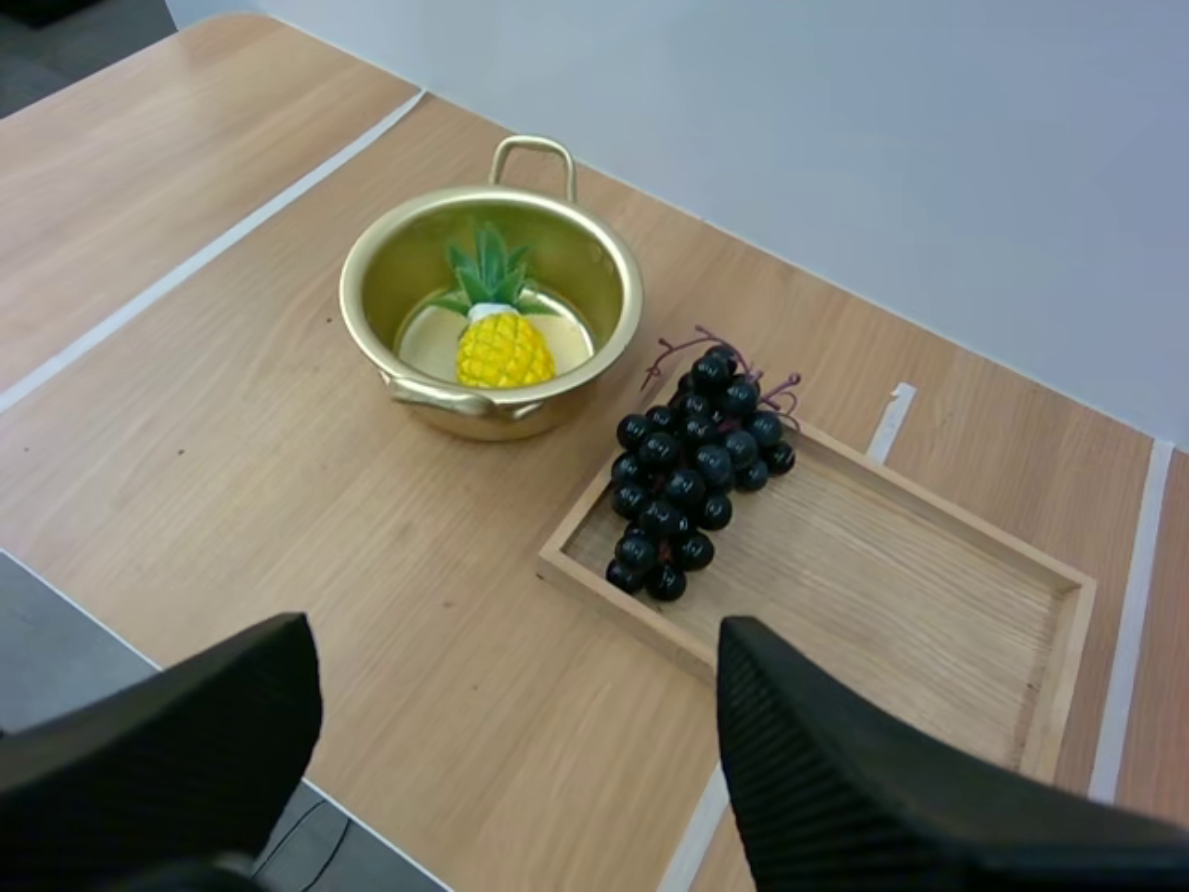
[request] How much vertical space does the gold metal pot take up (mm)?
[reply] ~90 millimeters
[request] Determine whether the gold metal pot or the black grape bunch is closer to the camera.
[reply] the black grape bunch
